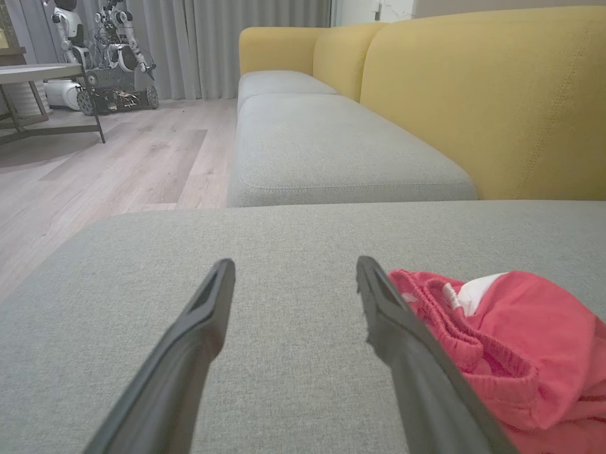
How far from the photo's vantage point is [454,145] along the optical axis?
847mm

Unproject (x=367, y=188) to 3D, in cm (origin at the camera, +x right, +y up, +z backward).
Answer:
(13.5, 8.0, -65.5)

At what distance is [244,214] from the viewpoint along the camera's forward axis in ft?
1.512

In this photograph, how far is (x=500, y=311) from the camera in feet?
0.769

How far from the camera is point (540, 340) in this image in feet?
0.673

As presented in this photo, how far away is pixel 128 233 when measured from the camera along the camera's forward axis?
0.407 metres

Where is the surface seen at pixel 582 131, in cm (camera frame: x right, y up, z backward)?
(54.2, 18.6, -59.8)

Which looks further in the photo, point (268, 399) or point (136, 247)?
point (136, 247)

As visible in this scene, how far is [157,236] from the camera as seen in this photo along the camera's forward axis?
1.302ft

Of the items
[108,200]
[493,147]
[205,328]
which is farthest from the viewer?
[108,200]

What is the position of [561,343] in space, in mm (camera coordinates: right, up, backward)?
(171, -77, -199)

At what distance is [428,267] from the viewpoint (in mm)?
335

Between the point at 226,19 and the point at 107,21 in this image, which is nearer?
the point at 107,21

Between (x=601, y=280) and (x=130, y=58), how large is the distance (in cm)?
353.5

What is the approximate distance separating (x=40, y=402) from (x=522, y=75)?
89.1 cm

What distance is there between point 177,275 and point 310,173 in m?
0.406

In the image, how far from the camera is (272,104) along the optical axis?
1217mm

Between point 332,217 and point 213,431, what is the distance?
30.7 cm

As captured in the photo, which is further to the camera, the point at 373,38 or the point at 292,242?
the point at 373,38

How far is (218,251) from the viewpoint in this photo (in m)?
0.362

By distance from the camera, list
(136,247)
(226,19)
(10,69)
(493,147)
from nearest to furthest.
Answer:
(136,247) < (493,147) < (10,69) < (226,19)

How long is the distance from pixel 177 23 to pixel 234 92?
835mm

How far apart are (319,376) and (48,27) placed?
4.174 m
